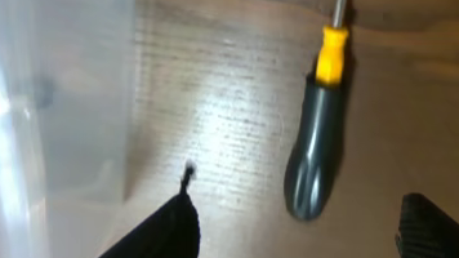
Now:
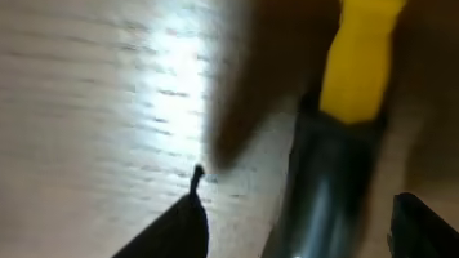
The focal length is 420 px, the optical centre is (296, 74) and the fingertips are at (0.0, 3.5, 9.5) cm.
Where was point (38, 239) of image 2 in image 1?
[165, 164]
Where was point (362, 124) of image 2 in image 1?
[335, 85]
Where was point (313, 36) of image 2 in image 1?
[313, 48]
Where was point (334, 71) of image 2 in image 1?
[321, 61]
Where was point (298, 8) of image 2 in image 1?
[306, 36]
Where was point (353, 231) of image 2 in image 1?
[337, 137]
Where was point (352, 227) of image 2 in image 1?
[336, 135]
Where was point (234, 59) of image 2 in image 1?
[276, 60]
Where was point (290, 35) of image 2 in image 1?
[303, 48]
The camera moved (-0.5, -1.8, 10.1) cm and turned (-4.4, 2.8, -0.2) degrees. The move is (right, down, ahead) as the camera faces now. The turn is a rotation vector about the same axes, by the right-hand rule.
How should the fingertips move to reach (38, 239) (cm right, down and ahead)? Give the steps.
In image 1: (165, 164)
Lens distortion: small
Corrected for the turn = (165, 164) rotated by (4.4, -2.8, 0.2) degrees = (144, 131)
Parallax in y = 131 - 239 = -108 px
Pixels from centre = 131 - 74 = 57 px
Depth = (focal length * move down - pixels from centre * move ahead) / parallax = (420 * (-1.8) - 57 * 10.1) / (-108) = (-756 - 575.7) / (-108) = -1331.7 / (-108) = 12.3 cm
Right of the camera ~ -7.7 cm
Down from the camera ~ 4.9 cm
Offset = (right, down, depth) - fingertips = (-7.7, 4.9, 12.3) - (0.0, 3.5, 9.5) = (-7.7, 1.4, 2.8) cm
Between the fingers? no
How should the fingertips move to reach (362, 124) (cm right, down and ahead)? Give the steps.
In image 1: (335, 85)
Lens distortion: small
Corrected for the turn = (335, 85) rotated by (4.4, -2.8, 0.2) degrees = (314, 53)
Parallax in y = 53 - 124 = -71 px
Pixels from centre = 53 - 74 = -21 px
Depth = (focal length * move down - pixels from centre * move ahead) / parallax = (420 * (-1.8) - (-21) * 10.1) / (-71) = (-756 - (-212.1)) / (-71) = -543.9 / (-71) = 7.7 cm
Right of the camera = (x - centre x) * depth / focal length = (362 - 296) * 7.7 / 420 = 1.2 cm
Down from the camera = (y - centre y) * depth / focal length = (124 - 74) * 7.7 / 420 = 0.9 cm
Offset = (right, down, depth) - fingertips = (1.2, 0.9, 7.7) - (0.0, 3.5, 9.5) = (1.2, -2.6, -1.8) cm
Between the fingers? no
